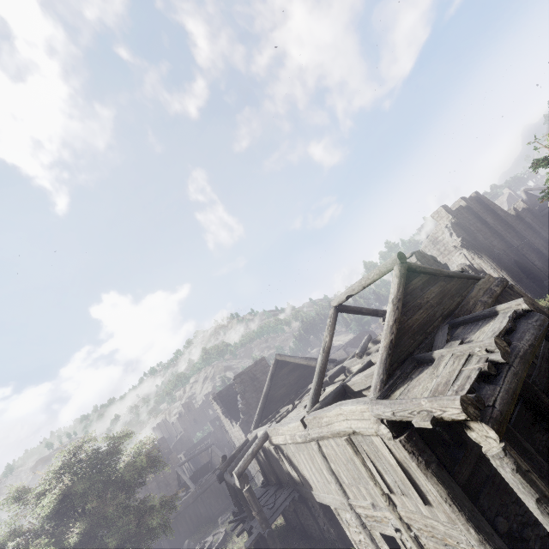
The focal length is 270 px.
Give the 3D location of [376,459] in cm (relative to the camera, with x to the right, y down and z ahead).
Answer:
(282, 513, 762)

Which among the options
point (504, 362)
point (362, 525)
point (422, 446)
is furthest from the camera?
point (362, 525)

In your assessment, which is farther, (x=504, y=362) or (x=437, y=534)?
(x=437, y=534)

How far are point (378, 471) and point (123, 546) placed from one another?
571 inches

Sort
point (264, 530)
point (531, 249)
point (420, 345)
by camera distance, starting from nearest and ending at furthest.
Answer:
point (420, 345) < point (264, 530) < point (531, 249)

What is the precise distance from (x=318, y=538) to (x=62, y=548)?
13268 millimetres

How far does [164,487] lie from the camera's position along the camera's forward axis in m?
51.4

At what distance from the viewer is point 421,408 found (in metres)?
5.71

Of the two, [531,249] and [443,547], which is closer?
[443,547]

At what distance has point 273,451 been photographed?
14508 mm

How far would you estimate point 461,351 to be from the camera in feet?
22.7

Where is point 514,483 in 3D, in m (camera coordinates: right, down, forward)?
(4.07, 3.55, 4.66)

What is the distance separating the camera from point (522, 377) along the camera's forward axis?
5.86 meters

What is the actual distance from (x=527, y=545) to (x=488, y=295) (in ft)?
24.7

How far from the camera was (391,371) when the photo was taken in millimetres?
7785

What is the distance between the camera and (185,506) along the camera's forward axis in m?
29.1

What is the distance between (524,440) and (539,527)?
1745 mm

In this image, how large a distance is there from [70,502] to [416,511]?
19575mm

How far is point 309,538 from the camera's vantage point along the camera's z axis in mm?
14117

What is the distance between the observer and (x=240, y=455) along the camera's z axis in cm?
1532

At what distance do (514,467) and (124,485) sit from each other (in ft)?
72.3

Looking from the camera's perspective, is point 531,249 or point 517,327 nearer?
point 517,327

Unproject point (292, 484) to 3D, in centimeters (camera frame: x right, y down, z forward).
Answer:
(91, 1033, 1352)
